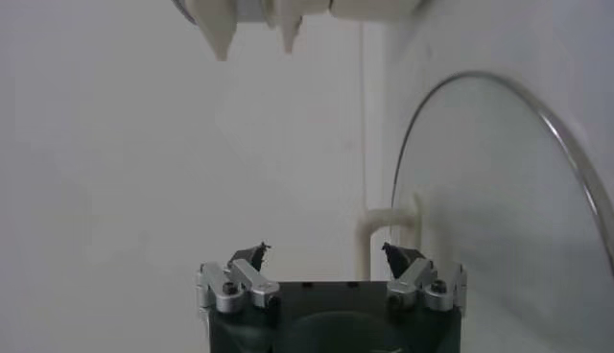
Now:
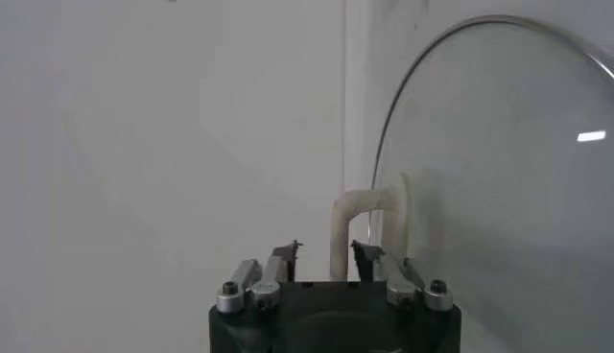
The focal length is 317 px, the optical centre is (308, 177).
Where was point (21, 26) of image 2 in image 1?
[85, 75]
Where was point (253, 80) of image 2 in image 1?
[280, 111]
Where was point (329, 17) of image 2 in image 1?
[347, 53]
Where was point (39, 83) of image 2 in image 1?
[98, 122]
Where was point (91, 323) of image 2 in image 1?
[137, 335]
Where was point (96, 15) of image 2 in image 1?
[145, 62]
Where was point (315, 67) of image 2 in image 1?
[335, 98]
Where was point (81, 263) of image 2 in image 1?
[129, 279]
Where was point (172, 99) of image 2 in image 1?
[208, 131]
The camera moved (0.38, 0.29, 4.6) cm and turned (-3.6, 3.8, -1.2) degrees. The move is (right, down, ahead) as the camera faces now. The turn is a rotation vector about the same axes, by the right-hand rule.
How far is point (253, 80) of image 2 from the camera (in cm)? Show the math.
In image 1: (280, 111)
Lens distortion: small
With the camera's turn undone = (280, 111) rotated by (3.6, -3.8, 1.2) degrees = (260, 88)
Disparity in y = 88 − 80 = 8 px, too small to triangulate
Depth ≈ 52.8 cm
